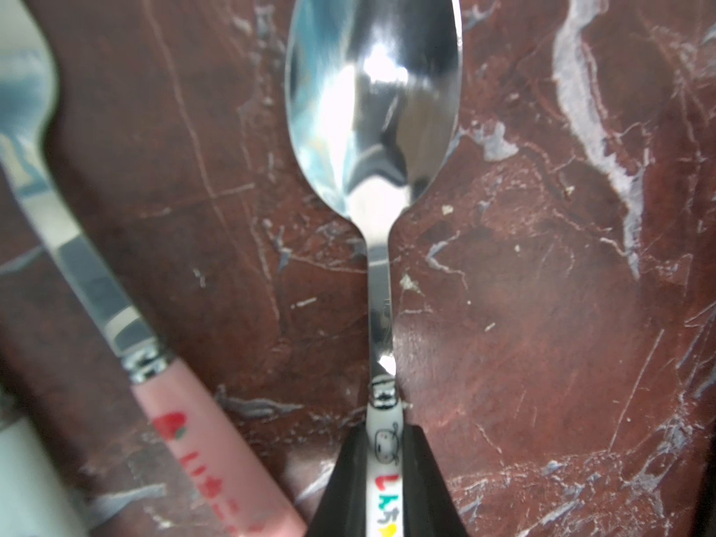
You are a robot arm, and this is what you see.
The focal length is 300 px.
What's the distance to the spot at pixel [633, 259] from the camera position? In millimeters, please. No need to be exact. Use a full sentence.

The scene depth at the spot at pixel [633, 259] is 103 millimetres.

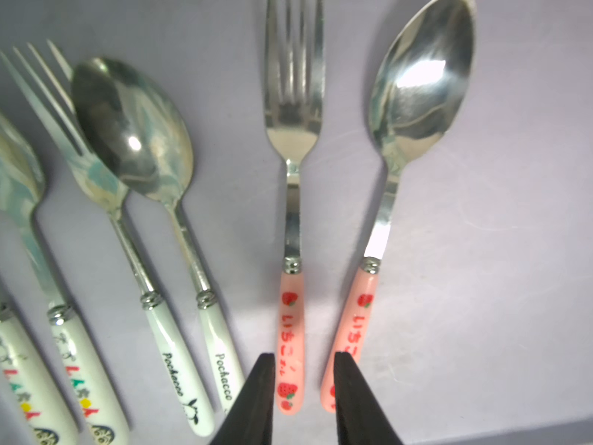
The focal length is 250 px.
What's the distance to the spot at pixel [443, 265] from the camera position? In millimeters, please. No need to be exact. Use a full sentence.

The scene depth at the spot at pixel [443, 265] is 124 millimetres.

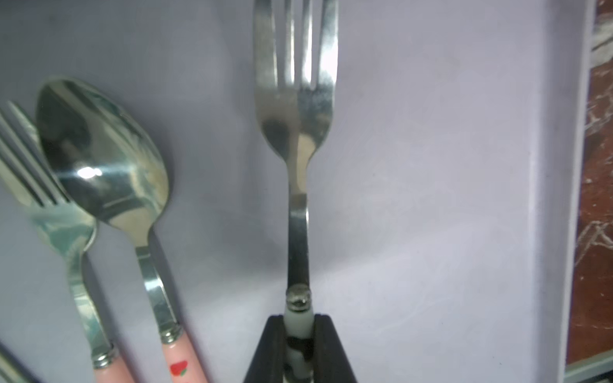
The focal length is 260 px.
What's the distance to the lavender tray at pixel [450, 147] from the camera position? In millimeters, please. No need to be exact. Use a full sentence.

The scene depth at the lavender tray at pixel [450, 147] is 111 millimetres.

